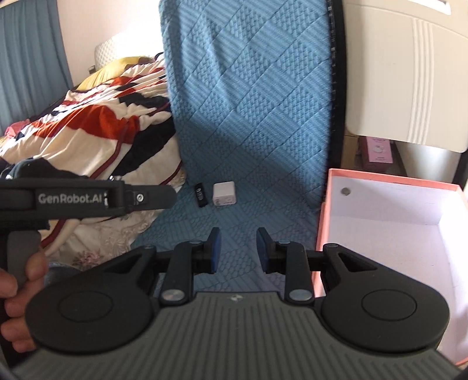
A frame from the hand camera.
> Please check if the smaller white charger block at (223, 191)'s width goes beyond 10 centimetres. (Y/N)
N
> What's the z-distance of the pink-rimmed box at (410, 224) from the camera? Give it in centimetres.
34.0
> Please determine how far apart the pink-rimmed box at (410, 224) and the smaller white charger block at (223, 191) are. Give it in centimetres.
42.2
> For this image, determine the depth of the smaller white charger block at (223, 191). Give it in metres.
0.482
